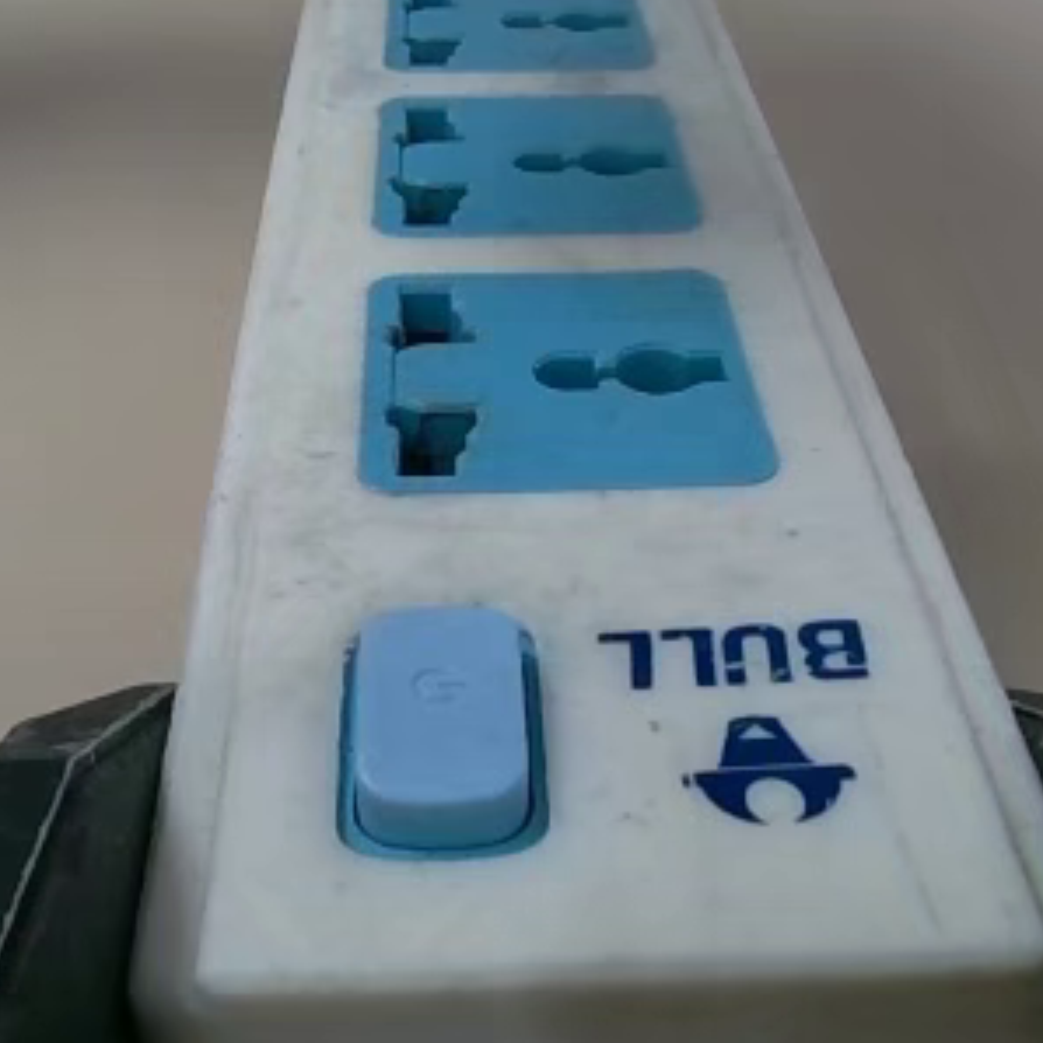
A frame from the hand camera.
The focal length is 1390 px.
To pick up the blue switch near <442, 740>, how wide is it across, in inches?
About 0.4in.

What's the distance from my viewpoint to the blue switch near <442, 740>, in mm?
About 80mm.

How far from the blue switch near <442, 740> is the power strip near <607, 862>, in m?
About 0.012m.

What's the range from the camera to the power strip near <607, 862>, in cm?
About 7.7cm.

